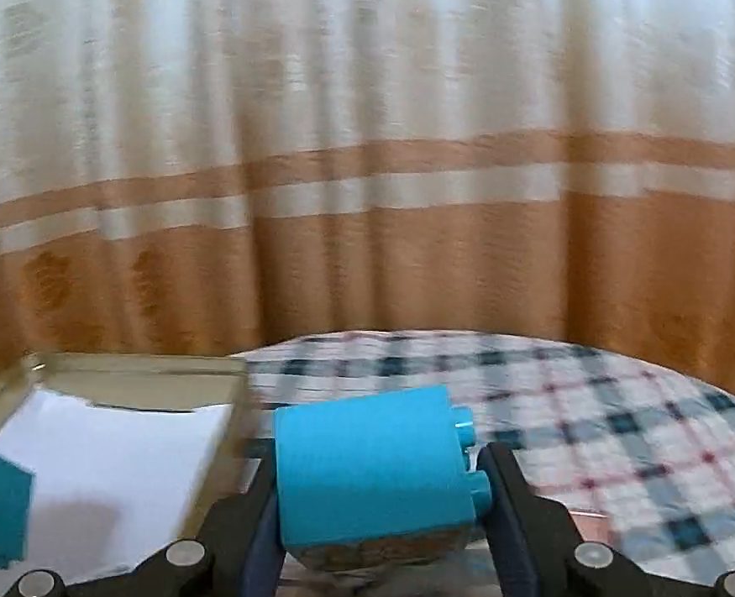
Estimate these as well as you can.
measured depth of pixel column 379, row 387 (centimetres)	40.3
